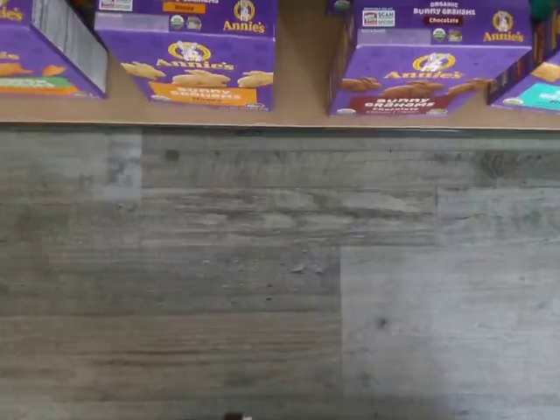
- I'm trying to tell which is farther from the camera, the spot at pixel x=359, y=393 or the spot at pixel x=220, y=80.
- the spot at pixel x=359, y=393
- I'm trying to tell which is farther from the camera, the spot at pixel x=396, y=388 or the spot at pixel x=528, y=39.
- the spot at pixel x=396, y=388
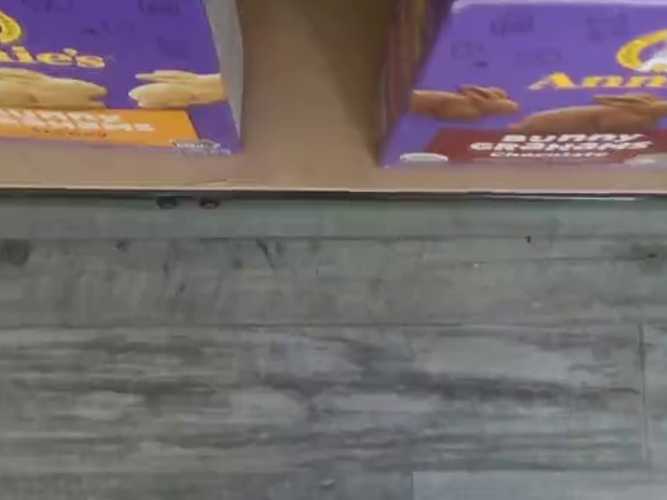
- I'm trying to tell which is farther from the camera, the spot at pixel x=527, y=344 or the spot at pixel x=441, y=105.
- the spot at pixel x=527, y=344
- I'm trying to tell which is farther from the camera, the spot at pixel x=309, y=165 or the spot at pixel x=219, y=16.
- the spot at pixel x=309, y=165
